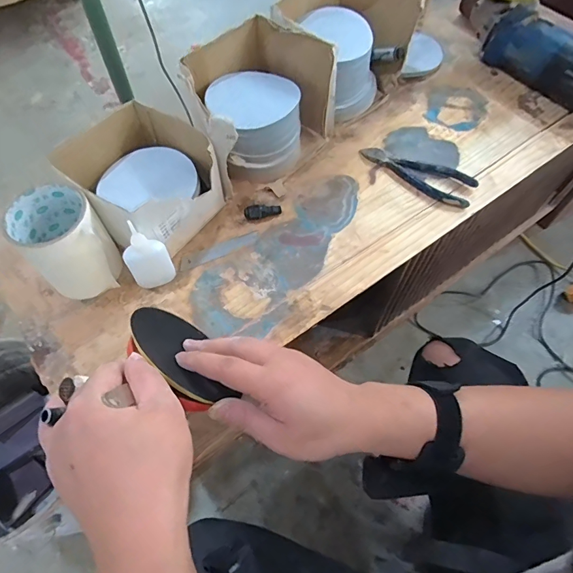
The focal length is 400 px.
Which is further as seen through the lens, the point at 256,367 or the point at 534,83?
the point at 534,83

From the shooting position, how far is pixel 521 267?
1.144 m

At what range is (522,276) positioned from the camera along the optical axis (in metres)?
1.136

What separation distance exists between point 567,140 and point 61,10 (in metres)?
2.082

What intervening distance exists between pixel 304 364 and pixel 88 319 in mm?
270

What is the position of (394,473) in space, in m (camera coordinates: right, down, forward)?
(0.093, 0.163, 0.340)

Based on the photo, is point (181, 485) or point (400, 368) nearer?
point (181, 485)

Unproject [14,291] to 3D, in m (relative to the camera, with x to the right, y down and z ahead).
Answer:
(-0.322, 0.006, 0.449)

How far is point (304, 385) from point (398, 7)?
21.86 inches

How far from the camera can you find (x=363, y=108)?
0.609 m

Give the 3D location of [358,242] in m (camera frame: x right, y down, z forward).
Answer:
(0.088, -0.053, 0.503)

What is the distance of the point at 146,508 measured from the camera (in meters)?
0.204

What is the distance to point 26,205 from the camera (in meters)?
0.406

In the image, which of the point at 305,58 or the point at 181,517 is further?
the point at 305,58

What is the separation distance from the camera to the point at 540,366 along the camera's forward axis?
38.25 inches

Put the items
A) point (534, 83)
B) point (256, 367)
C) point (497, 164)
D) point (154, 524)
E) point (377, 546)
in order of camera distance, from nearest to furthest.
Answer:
point (154, 524) < point (256, 367) < point (497, 164) < point (534, 83) < point (377, 546)

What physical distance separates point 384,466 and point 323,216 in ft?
0.996

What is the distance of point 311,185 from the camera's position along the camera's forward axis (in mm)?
543

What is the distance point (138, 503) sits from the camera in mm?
203

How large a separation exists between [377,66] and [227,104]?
0.269 metres

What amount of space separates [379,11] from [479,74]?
20.5 centimetres

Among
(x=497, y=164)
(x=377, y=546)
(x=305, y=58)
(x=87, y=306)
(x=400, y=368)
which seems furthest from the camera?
(x=400, y=368)

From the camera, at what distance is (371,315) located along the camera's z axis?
0.781m
